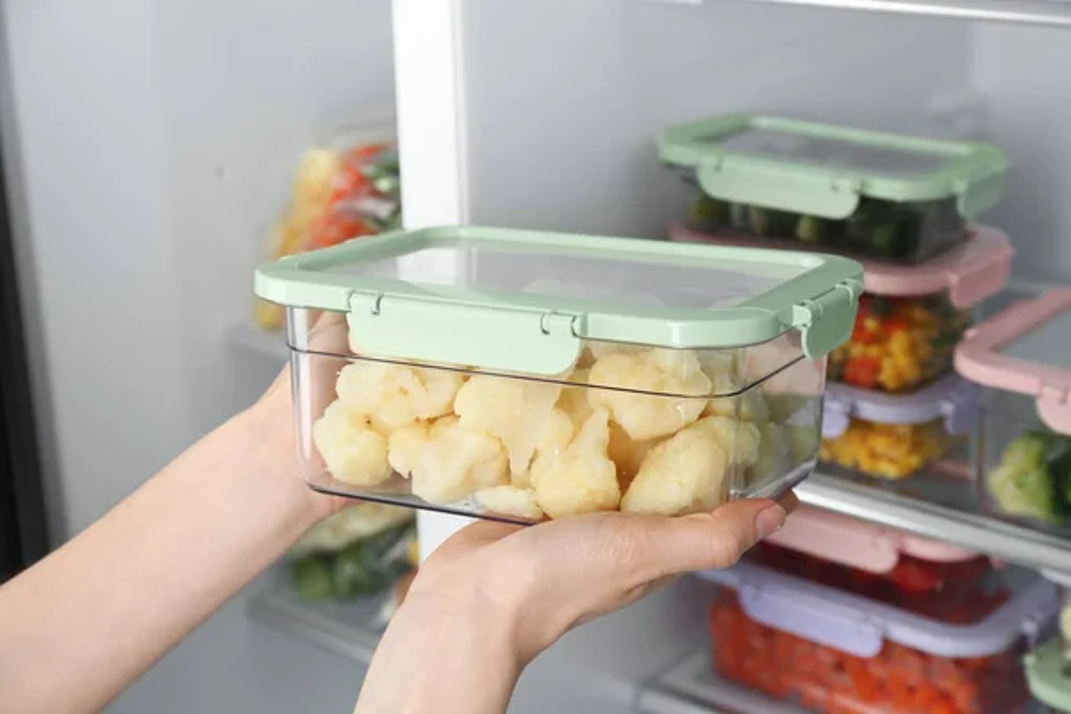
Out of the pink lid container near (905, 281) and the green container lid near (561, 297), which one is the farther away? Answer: the pink lid container
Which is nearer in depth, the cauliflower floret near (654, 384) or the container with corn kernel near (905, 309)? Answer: the cauliflower floret
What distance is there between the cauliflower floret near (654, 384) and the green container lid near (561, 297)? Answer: approximately 4.7 centimetres
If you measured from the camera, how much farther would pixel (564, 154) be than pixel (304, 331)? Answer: approximately 17.8 centimetres
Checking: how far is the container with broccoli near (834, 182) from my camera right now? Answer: approximately 105.1 centimetres
